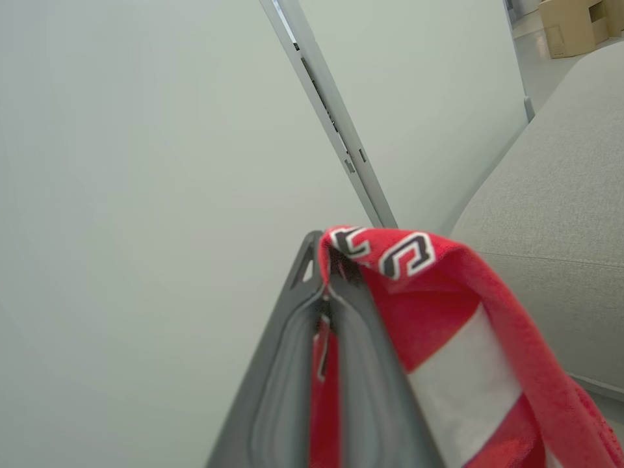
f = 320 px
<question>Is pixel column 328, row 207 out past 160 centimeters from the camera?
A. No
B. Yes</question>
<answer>A.</answer>
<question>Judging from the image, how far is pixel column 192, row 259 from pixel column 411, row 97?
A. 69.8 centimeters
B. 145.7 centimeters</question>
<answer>A.</answer>
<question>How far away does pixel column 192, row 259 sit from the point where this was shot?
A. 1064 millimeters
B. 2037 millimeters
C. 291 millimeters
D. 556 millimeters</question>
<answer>D.</answer>
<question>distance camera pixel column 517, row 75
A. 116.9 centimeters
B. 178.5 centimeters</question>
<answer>A.</answer>
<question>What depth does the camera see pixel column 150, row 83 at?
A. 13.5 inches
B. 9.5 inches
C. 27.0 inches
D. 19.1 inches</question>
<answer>D.</answer>
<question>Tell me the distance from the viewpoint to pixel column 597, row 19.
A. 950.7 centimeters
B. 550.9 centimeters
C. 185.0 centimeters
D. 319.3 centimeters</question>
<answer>C.</answer>
